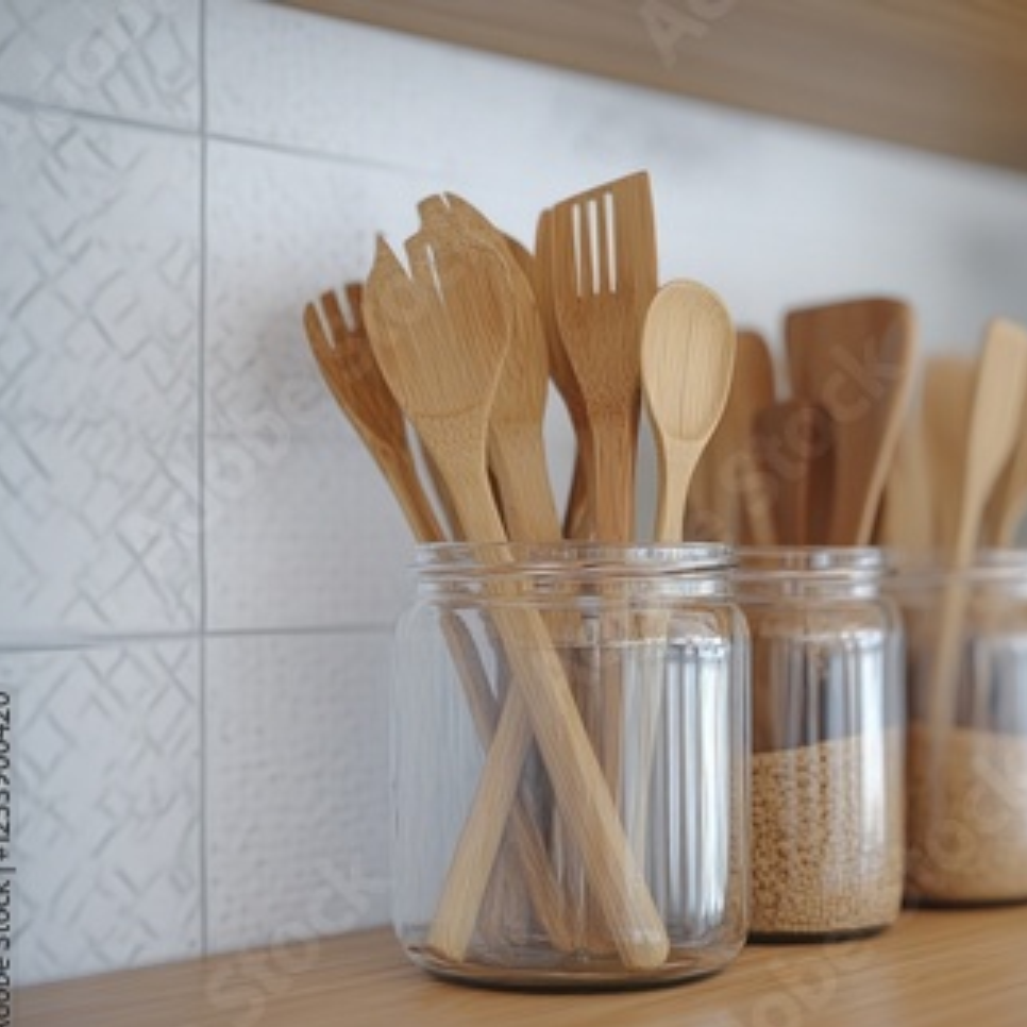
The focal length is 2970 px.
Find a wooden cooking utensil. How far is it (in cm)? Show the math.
Location: (454, 432)
Opposite edges: (422, 247), (626, 961)
Span in pixels = √((626 - 422)² + (961 - 247)²) = 743 px
Actual span ≈ 27.4 cm
Depth = focal length · actual span / span in pixels = 2970 · 27.4 / 743 = 109.5 cm
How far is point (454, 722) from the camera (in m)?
1.102
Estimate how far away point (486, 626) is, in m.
1.096
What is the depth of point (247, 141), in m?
1.173
